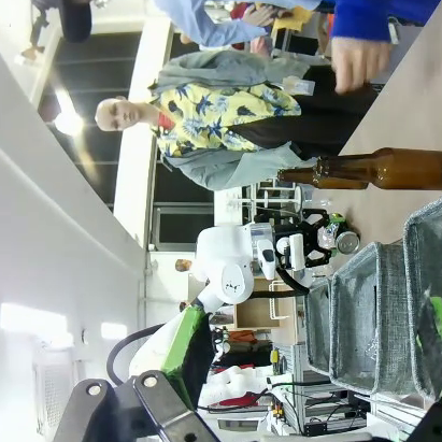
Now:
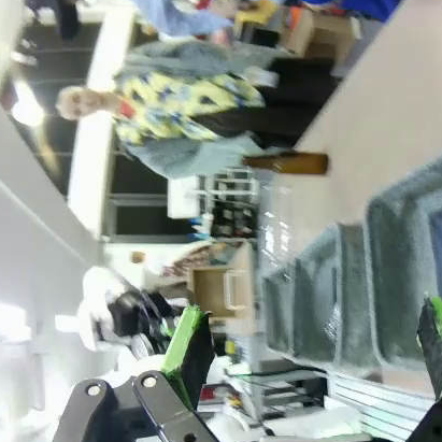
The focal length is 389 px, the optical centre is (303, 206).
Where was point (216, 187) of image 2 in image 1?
[260, 195]
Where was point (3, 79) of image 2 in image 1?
[43, 90]
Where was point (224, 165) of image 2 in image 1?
[265, 176]
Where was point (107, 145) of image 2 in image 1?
[150, 155]
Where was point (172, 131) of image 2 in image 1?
[211, 142]
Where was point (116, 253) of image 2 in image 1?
[162, 261]
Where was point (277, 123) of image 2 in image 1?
[316, 133]
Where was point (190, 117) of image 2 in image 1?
[229, 128]
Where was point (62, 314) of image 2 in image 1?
[109, 322]
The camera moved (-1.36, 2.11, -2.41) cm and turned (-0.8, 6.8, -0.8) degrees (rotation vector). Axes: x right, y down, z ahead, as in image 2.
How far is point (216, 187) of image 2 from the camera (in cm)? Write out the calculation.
Same point in image 1: (260, 195)
Lens distortion: small
Corrected for the turn = (260, 195) rotated by (0.8, -6.8, 0.8) degrees = (213, 188)
Shift in x = 213 - 216 = -3 px, too small to triangulate
Depth by eye: about 489.4 cm
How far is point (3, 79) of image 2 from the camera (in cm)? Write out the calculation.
Same point in image 1: (43, 90)
Lens distortion: too large to triangulate
Depth by eye: about 320.4 cm
